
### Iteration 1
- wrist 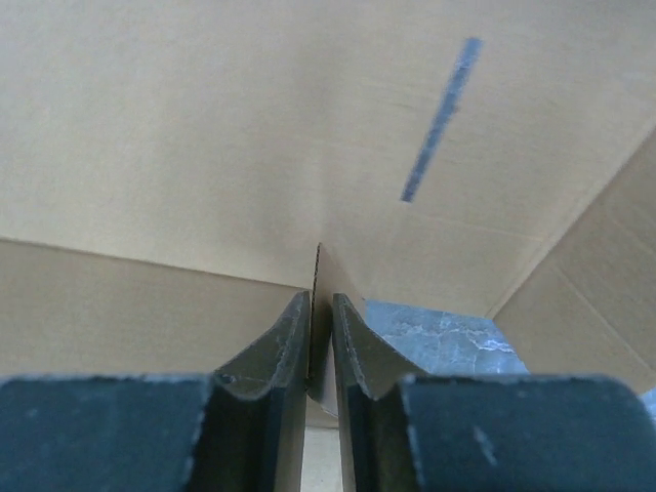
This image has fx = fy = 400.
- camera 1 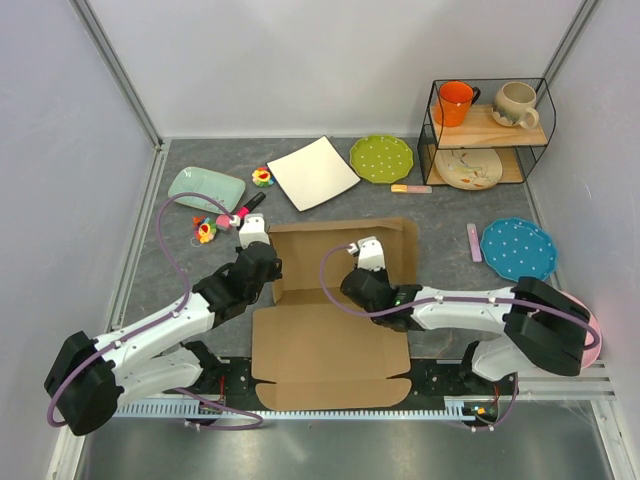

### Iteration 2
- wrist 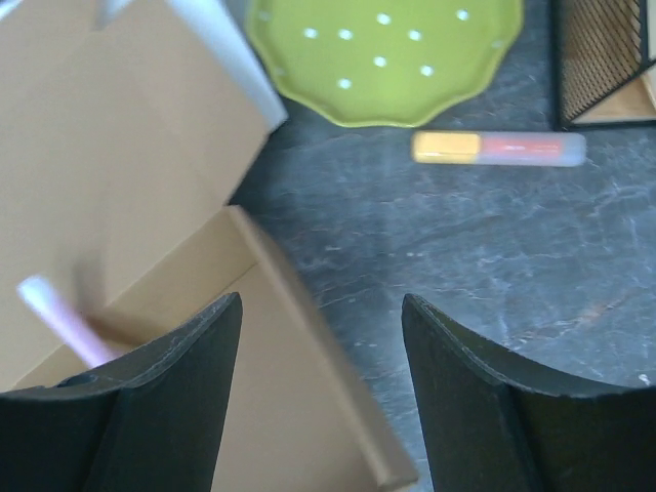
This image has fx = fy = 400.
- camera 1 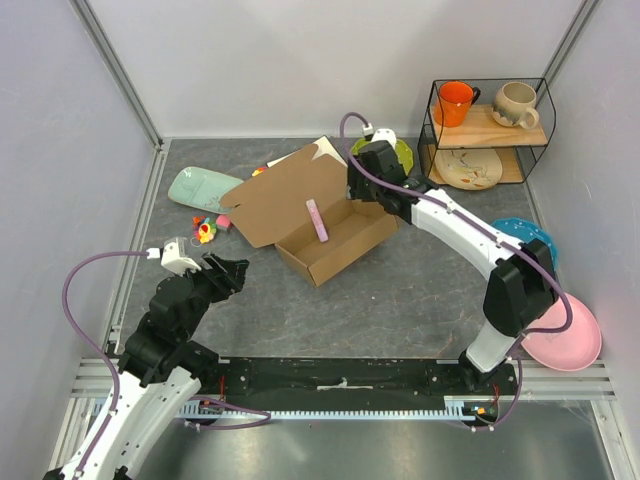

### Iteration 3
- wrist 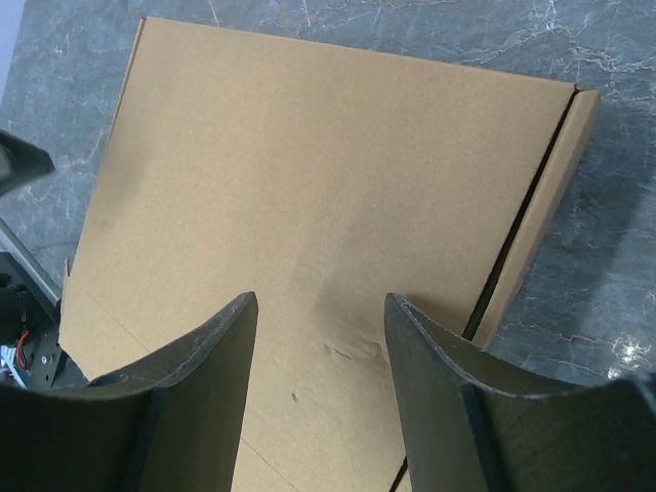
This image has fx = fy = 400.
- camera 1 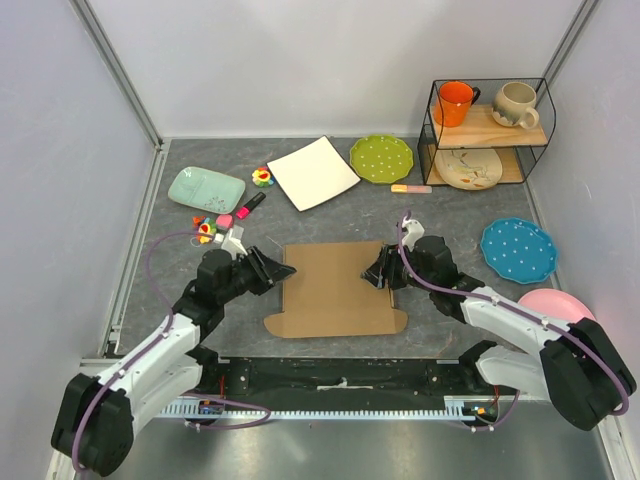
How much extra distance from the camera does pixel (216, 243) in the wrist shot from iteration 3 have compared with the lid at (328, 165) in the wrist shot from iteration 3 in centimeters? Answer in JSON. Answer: {"estimate_cm": 3.2}
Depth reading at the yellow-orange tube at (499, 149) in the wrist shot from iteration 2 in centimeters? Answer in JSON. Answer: {"estimate_cm": 28.0}
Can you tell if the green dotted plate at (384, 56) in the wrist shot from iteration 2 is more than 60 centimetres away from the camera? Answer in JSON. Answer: {"estimate": false}
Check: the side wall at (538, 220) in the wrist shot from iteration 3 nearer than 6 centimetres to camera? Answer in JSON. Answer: {"estimate": false}
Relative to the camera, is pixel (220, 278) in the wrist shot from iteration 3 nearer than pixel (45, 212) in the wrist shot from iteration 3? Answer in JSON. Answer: {"estimate": true}
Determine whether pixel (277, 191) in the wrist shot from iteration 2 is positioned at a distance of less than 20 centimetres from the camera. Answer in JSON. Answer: {"estimate": false}
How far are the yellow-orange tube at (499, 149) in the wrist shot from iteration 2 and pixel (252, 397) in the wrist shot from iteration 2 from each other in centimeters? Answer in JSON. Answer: {"estimate_cm": 25.7}
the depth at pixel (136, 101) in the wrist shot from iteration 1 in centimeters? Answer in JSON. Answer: {"estimate_cm": 13.2}
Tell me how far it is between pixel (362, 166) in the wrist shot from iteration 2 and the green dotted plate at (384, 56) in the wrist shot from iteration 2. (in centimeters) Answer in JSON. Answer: {"estimate_cm": 8.1}
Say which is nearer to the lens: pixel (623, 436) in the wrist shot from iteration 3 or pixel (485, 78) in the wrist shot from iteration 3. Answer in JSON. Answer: {"estimate": "pixel (623, 436) in the wrist shot from iteration 3"}
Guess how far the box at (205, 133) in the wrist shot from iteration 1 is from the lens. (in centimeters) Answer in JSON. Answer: {"estimate_cm": 14.1}
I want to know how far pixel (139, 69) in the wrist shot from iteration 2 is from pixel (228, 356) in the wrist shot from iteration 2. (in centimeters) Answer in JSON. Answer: {"estimate_cm": 24.0}
